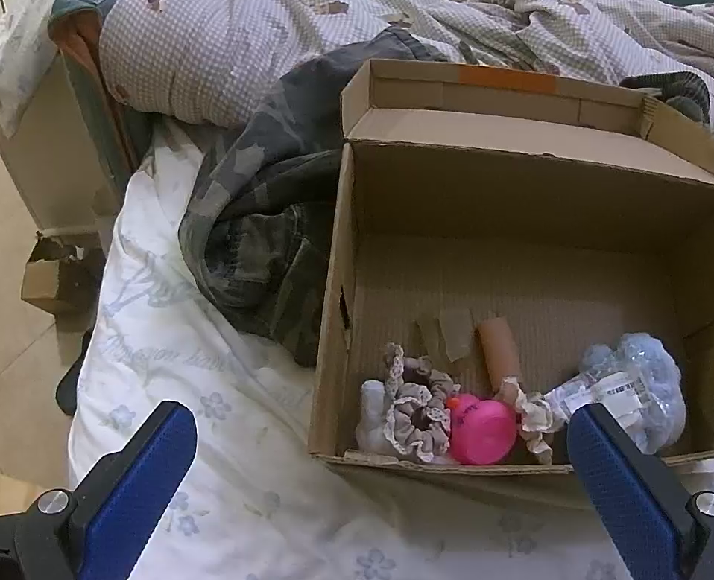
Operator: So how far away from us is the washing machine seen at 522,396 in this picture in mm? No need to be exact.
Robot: washing machine not found
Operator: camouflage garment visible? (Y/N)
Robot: Y
